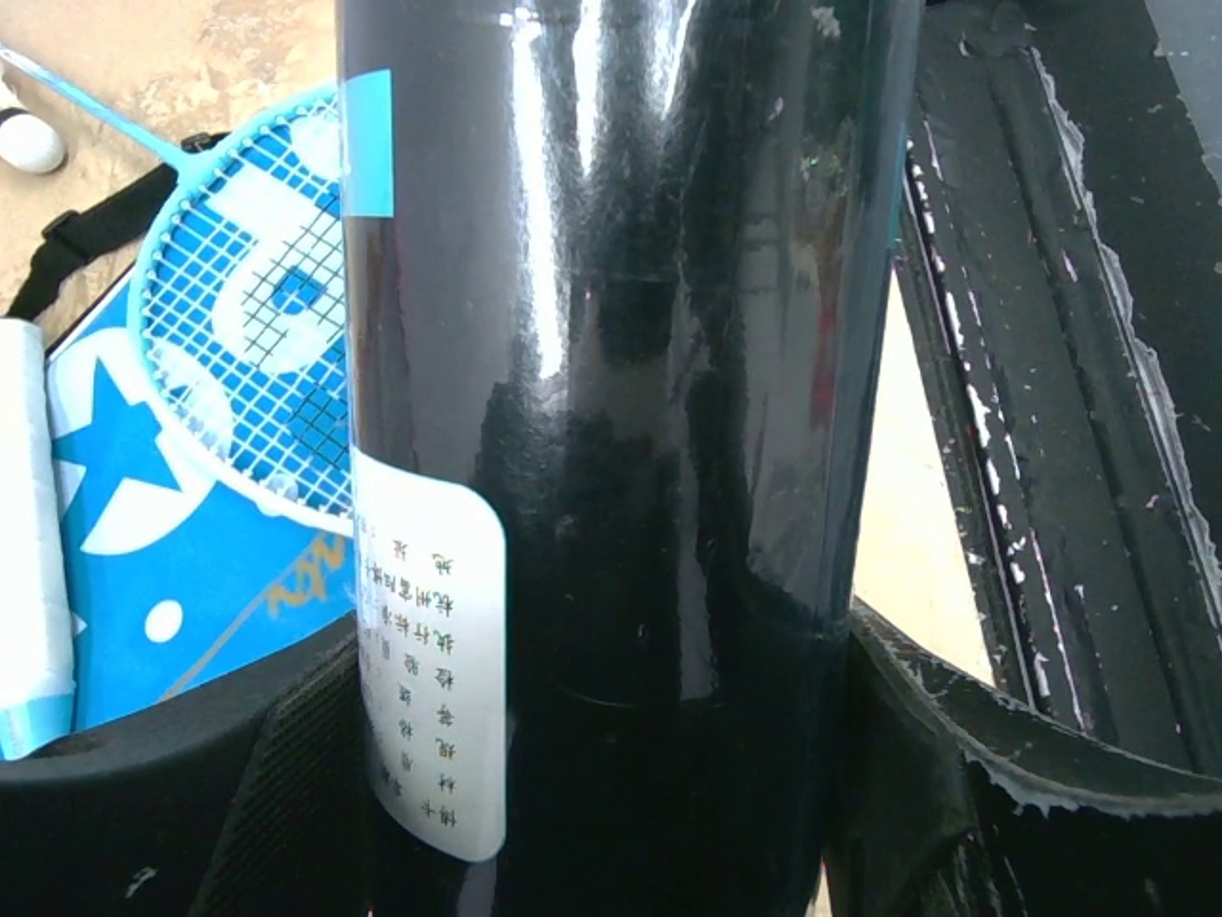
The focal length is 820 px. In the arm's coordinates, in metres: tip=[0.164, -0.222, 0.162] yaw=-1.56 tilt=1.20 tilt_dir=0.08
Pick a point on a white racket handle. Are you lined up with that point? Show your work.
White racket handle: pixel (23, 621)
Spot straight below the gripper: (631, 605)
Gap right in the picture ≈ -0.253 m
Gap up in the picture ≈ 0.023 m
Picture right, in the arm's axes = (cos(yaw), sin(yaw)) = (cos(-1.56), sin(-1.56)) = (0.011, -1.000)
Picture up, in the arm's axes = (-sin(yaw), cos(yaw)) = (1.000, 0.011)
Move = gap right × picture right + gap up × picture up = -0.253 × (0.011, -1.000) + 0.023 × (1.000, 0.011) = (0.020, 0.253) m
Goal = tip + move = (0.164, -0.222) + (0.020, 0.253) = (0.184, 0.031) m
Length of the move = √(0.020² + 0.253²) = 0.254 m
Lined up (within 0.02 m)? 0.254 ≥ 0.02, so no
